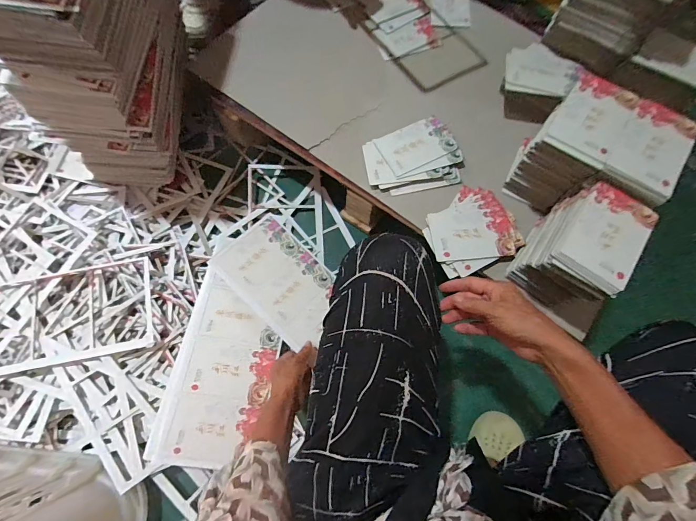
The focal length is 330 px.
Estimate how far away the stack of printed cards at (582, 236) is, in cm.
49.2
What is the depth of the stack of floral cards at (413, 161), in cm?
61.5
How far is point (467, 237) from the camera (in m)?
0.56
